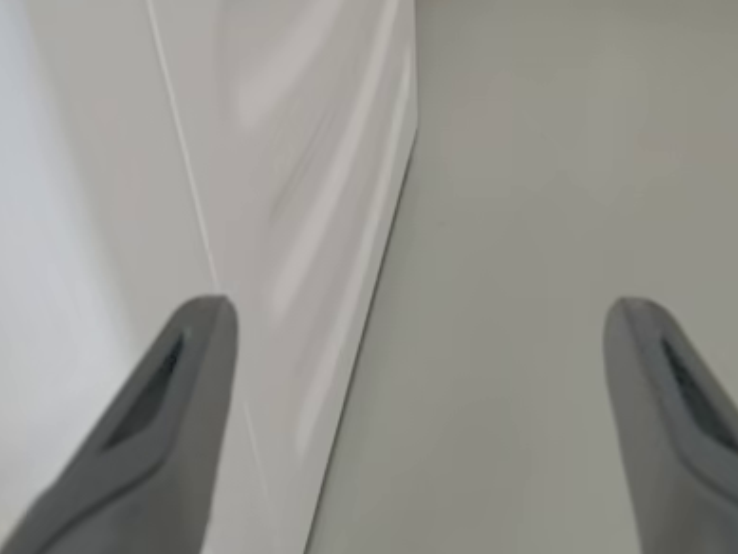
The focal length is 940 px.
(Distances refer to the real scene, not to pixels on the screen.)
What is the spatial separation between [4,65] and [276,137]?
6.35 inches

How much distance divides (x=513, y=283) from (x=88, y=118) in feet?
1.36

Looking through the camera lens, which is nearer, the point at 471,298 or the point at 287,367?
the point at 287,367

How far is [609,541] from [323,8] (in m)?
0.29

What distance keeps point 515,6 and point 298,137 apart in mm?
497

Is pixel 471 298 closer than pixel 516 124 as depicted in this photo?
Yes

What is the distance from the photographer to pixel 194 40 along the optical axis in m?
0.24

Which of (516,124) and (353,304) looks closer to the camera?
(353,304)

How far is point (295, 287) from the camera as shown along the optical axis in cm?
37.9

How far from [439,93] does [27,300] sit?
1.723 feet

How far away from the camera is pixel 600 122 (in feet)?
2.25

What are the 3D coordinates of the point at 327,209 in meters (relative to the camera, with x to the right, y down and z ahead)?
(-0.020, -0.031, 0.419)

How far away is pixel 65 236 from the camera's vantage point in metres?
0.21

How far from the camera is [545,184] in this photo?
64.2cm

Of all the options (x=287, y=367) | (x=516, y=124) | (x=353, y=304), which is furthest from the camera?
(x=516, y=124)

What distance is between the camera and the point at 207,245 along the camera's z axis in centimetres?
27.3

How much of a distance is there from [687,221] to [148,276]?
463mm

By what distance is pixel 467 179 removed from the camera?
650 millimetres

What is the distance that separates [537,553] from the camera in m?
0.46

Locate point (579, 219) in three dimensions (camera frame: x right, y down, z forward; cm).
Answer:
(14.1, -3.9, 62.1)

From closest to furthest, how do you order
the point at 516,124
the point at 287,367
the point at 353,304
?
the point at 287,367
the point at 353,304
the point at 516,124

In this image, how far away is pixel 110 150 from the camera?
20.9 centimetres

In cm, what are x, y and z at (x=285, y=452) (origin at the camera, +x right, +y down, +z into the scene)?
(-3.5, 7.2, 39.5)
